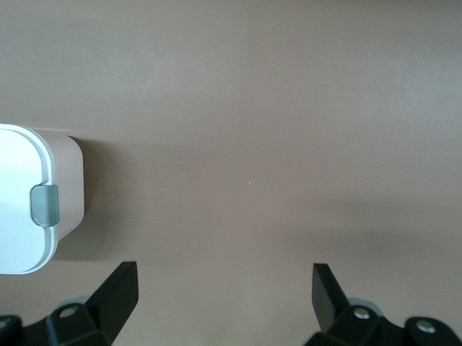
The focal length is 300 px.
Query: After a 20 cm push forward along its pointing axis, is the end effector still shy of the lid?
Result: Yes.
Query: Find the left/right offset of the lid relative to the tips of the gripper.
Result: 32 cm to the left.
